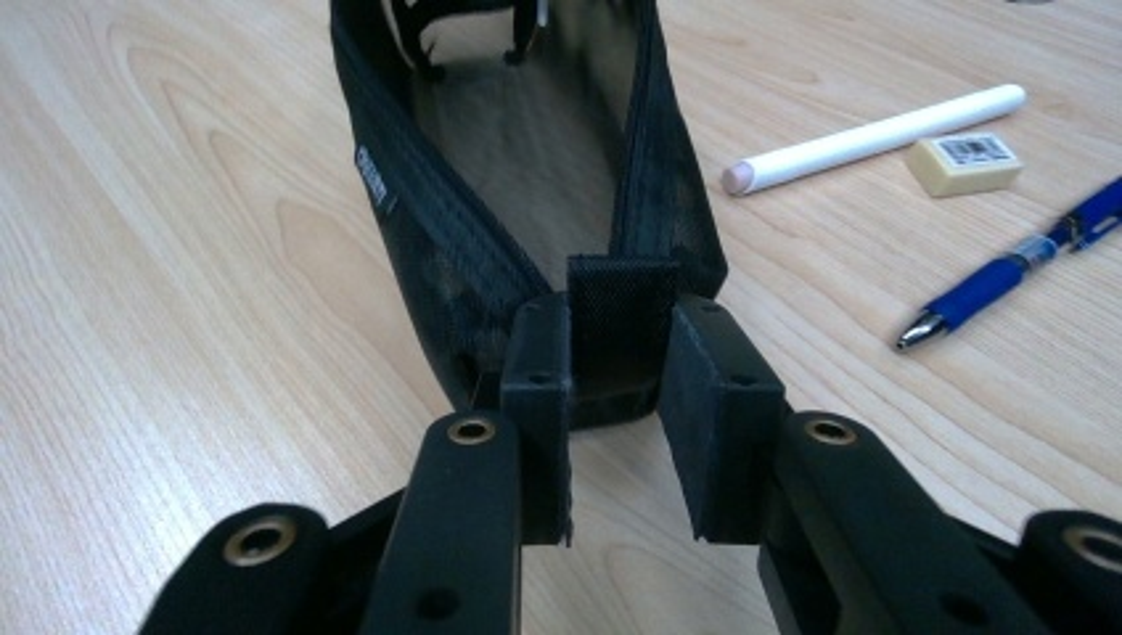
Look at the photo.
the white marker range from camera ... 22 cm
breadth of the small eraser at (959, 165) ... 2 cm
Euclidean the black zip pouch at (527, 162)–the white marker at (774, 168) ... 10 cm
